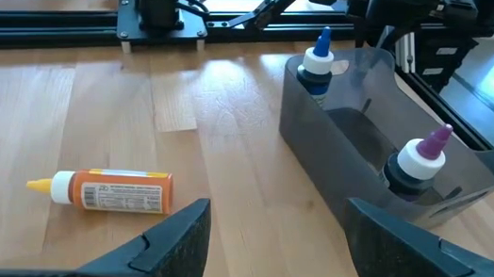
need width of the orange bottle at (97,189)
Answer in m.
0.034 m.
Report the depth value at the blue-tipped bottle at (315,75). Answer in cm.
29.9 cm.
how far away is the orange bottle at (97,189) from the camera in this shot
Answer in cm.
24.8 cm.
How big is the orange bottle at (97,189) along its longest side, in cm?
12.2 cm.
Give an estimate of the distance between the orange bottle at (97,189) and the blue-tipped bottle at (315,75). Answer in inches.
8.8 in.
